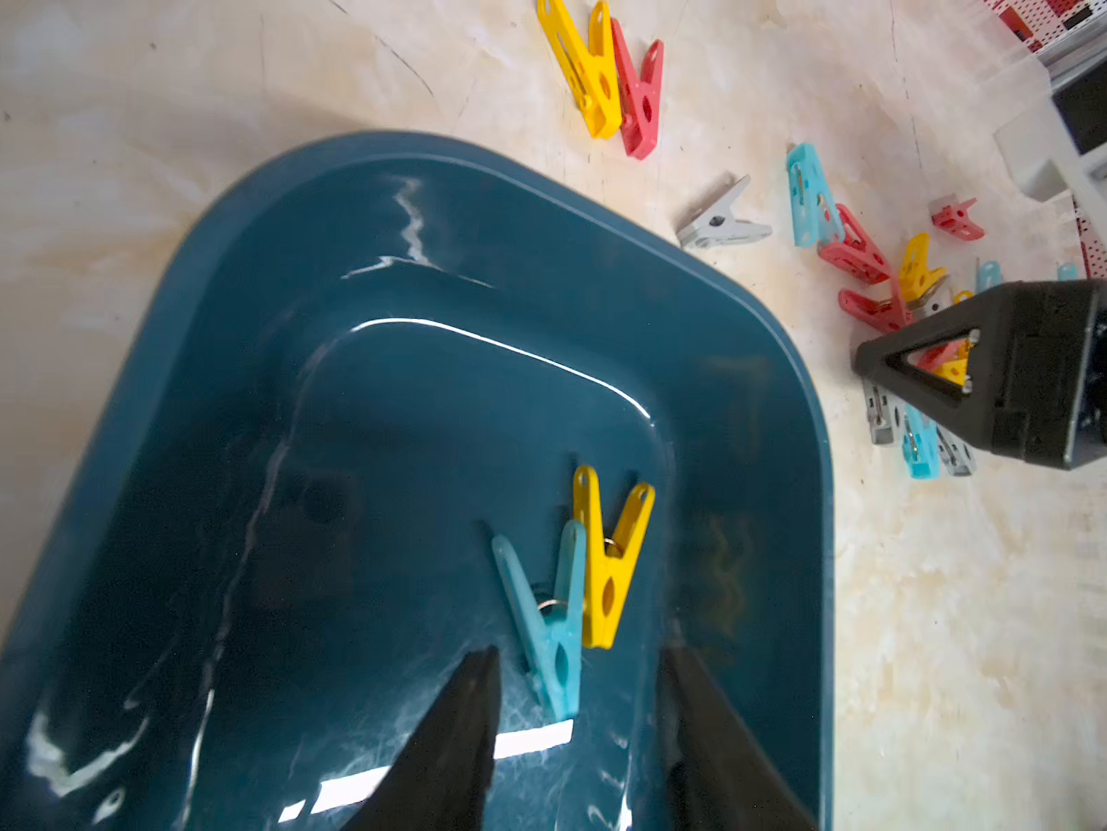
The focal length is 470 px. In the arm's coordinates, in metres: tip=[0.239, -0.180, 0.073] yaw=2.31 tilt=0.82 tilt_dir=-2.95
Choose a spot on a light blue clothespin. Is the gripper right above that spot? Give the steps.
Light blue clothespin: at (546, 627)
Where the gripper would land: (482, 619)
Error right in the picture ≈ 0.017 m
Error up in the picture ≈ -0.002 m
Picture right, in the arm's axes = (cos(yaw), sin(yaw)) = (cos(2.31), sin(2.31)) = (-0.674, 0.739)
Picture up, in the arm's axes = (-sin(yaw), cos(yaw)) = (-0.739, -0.674)
Move = error right × picture right + error up × picture up = 0.017 × (-0.674, 0.739) + (-0.002) × (-0.739, -0.674) = (-0.010, 0.014) m
Target = tip + move = (0.239, -0.180) + (-0.010, 0.014) = (0.229, -0.166) m
Length of the move = √((-0.010)² + 0.014²) = 0.017 m
Lined up (within 0.02 m)? 0.017 < 0.02, so yes
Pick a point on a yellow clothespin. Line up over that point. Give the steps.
Yellow clothespin: at (613, 561)
Where the gripper would land: (482, 619)
Error right in the picture ≈ 0.041 m
Error up in the picture ≈ 0.015 m
Picture right, in the arm's axes = (cos(yaw), sin(yaw)) = (cos(2.31), sin(2.31)) = (-0.674, 0.739)
Picture up, in the arm's axes = (-sin(yaw), cos(yaw)) = (-0.739, -0.674)
Move = error right × picture right + error up × picture up = 0.041 × (-0.674, 0.739) + 0.015 × (-0.739, -0.674) = (-0.039, 0.020) m
Target = tip + move = (0.239, -0.180) + (-0.039, 0.020) = (0.200, -0.160) m
Length of the move = √((-0.039)² + 0.020²) = 0.044 m
Lined up to begin with (within 0.02 m)? 0.044 ≥ 0.02, so no
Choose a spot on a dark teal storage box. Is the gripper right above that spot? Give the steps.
Dark teal storage box: at (335, 217)
Where the gripper would land: (482, 619)
Error right in the picture ≈ -0.051 m
Error up in the picture ≈ 0.086 m
Picture right, in the arm's axes = (cos(yaw), sin(yaw)) = (cos(2.31), sin(2.31)) = (-0.674, 0.739)
Picture up, in the arm's axes = (-sin(yaw), cos(yaw)) = (-0.739, -0.674)
Move = error right × picture right + error up × picture up = -0.051 × (-0.674, 0.739) + 0.086 × (-0.739, -0.674) = (-0.029, -0.096) m
Target = tip + move = (0.239, -0.180) + (-0.029, -0.096) = (0.210, -0.276) m
Length of the move = √((-0.029)² + (-0.096)²) = 0.100 m
Lined up (within 0.02 m)? 0.100 ≥ 0.02, so no
